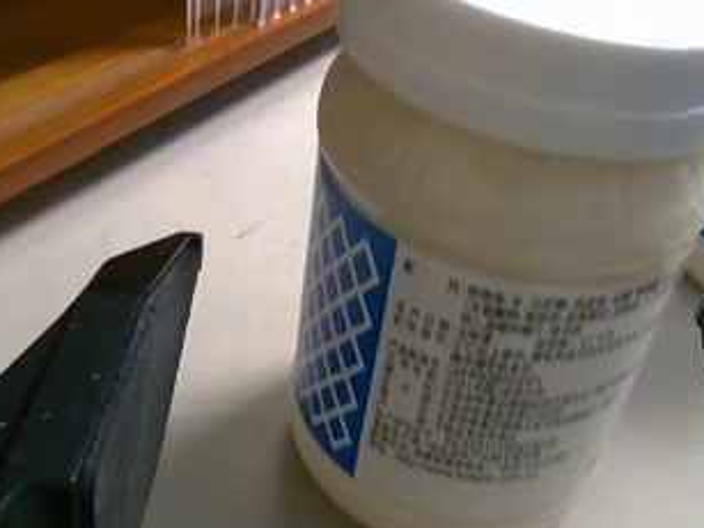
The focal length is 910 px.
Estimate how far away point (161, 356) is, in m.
0.099
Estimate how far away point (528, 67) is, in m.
0.102
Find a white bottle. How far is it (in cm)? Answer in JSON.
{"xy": [549, 65], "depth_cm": 10.1}
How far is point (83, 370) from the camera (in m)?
0.078
